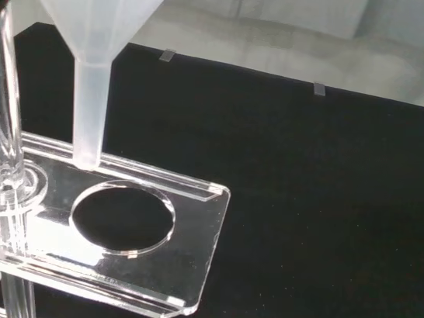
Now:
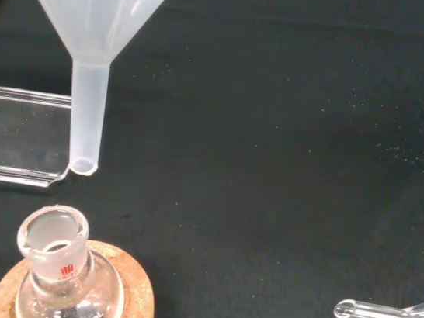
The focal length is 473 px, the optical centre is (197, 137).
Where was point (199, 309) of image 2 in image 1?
out of view
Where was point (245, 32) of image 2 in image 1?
[346, 243]
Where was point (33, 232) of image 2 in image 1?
out of view
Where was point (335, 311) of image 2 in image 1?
out of view
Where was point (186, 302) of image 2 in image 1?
out of view
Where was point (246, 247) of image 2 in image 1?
out of view
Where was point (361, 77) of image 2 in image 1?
out of view
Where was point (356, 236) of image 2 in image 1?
out of view
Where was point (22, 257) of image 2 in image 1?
out of view
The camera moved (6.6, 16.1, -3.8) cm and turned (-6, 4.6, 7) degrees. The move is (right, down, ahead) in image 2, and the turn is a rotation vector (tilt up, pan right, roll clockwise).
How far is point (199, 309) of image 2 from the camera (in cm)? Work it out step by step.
In image 1: out of view, so can't triangulate
Depth by eye ≈ 26.8 cm
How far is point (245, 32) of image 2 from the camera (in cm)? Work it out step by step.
In image 1: (346, 243)
Lens distortion: small
With the camera's turn undone = (346, 243) rotated by (6, -4.6, -7) degrees = (312, 174)
Parallax in y = 174 − 32 = 142 px
Pixels from centre = 174 − 137 = 37 px
Depth = (focal length × move down − pixels from centre × move ahead) ÷ parallax = (473 × 16.1 − 37 × (-3.8)) ÷ 142 = (7615.3 − (-140.6)) ÷ 142 = 7755.9 ÷ 142 = 54.6 cm
